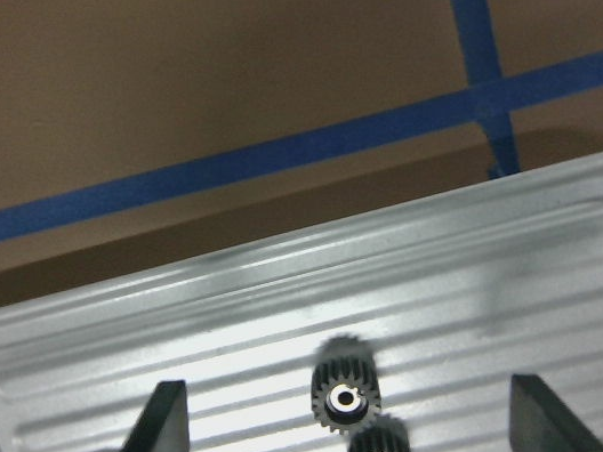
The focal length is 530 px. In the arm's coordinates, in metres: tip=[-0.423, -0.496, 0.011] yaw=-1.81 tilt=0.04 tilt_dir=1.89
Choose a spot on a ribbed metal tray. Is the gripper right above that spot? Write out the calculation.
Ribbed metal tray: at (533, 271)
Where the gripper would land: (346, 391)
Error right in the image ≈ 0.058 m
Error up in the image ≈ 0.035 m
Image right, in the arm's axes = (cos(yaw), sin(yaw)) = (cos(-1.81), sin(-1.81)) = (-0.237, -0.972)
Image up, in the arm's axes = (-sin(yaw), cos(yaw)) = (0.972, -0.237)
Move = error right * image right + error up * image up = 0.058 * (-0.237, -0.972) + 0.035 * (0.972, -0.237) = (0.020, -0.065) m
Goal = tip + move = (-0.423, -0.496) + (0.020, -0.065) = (-0.403, -0.561) m
Distance to move = sqrt(0.020^2 + (-0.065)^2) = 0.068 m
Lined up (within 0.02 m)? 0.068 >= 0.02, so no
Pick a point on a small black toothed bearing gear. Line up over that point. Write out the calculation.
Small black toothed bearing gear: at (378, 448)
Where the gripper would land: (346, 391)
Error right in the image ≈ 0.010 m
Error up in the image ≈ -0.020 m
Image right, in the arm's axes = (cos(yaw), sin(yaw)) = (cos(-1.81), sin(-1.81)) = (-0.237, -0.972)
Image up, in the arm's axes = (-sin(yaw), cos(yaw)) = (0.972, -0.237)
Move = error right * image right + error up * image up = 0.010 * (-0.237, -0.972) + (-0.020) * (0.972, -0.237) = (-0.022, -0.005) m
Goal = tip + move = (-0.423, -0.496) + (-0.022, -0.005) = (-0.445, -0.501) m
Distance to move = sqrt((-0.022)^2 + (-0.005)^2) = 0.023 m
Lined up already (within 0.02 m)? 0.023 >= 0.02, so no
